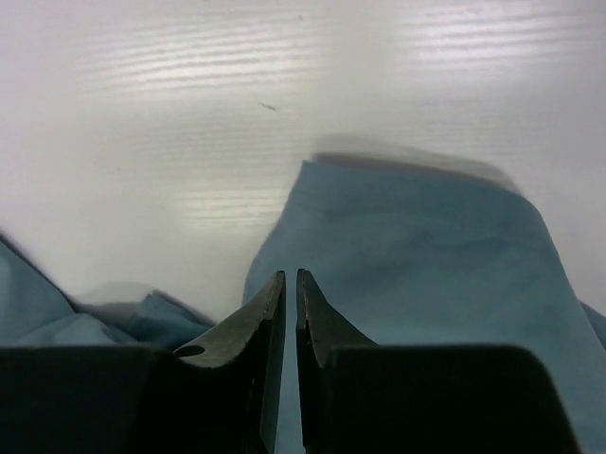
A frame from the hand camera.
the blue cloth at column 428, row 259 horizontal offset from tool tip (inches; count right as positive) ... +3
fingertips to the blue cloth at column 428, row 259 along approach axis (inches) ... 1
